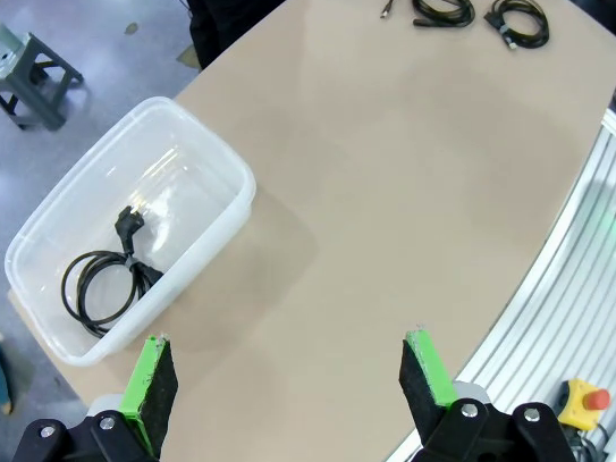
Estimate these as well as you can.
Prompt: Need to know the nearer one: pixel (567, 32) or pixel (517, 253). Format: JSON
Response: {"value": "pixel (517, 253)"}

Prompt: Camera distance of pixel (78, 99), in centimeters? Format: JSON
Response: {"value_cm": 174.4}

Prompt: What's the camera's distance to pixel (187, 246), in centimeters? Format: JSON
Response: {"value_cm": 56.3}

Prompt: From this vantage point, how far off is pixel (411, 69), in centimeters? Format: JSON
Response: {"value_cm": 63.7}

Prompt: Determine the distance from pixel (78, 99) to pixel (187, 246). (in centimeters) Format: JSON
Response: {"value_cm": 166.6}

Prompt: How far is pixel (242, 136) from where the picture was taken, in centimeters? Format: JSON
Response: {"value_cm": 61.3}

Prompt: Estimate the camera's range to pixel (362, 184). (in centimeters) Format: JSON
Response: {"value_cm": 58.4}

